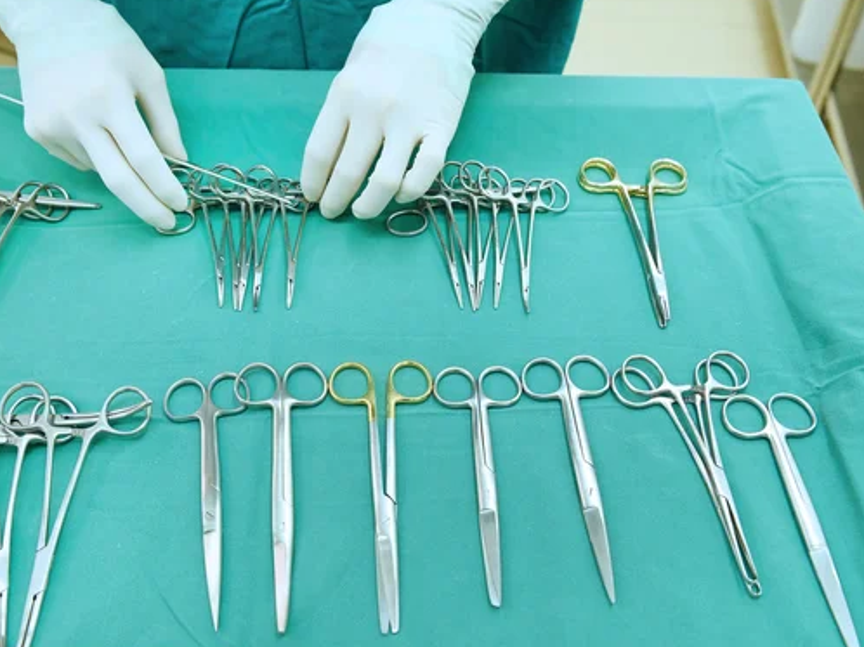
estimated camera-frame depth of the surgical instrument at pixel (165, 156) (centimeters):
83
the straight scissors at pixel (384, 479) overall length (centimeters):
16
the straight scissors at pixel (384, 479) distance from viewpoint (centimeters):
68
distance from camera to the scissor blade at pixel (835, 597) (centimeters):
64
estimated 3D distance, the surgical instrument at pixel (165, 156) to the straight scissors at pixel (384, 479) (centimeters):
32
